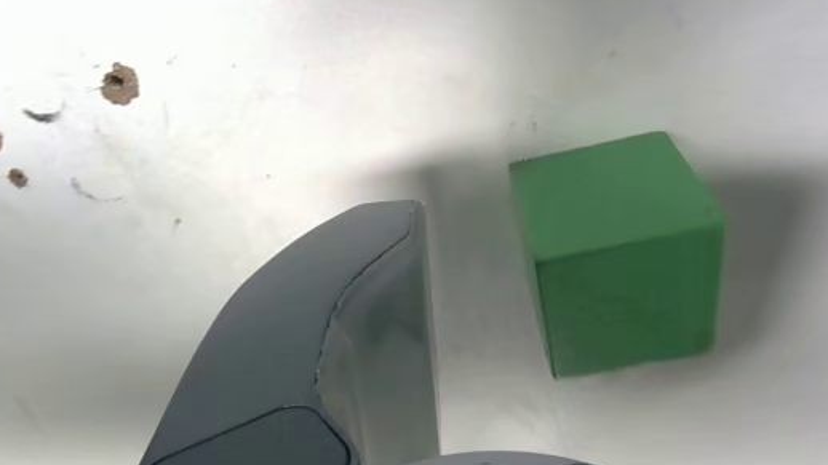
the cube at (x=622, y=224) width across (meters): 0.040
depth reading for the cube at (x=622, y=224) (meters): 0.130
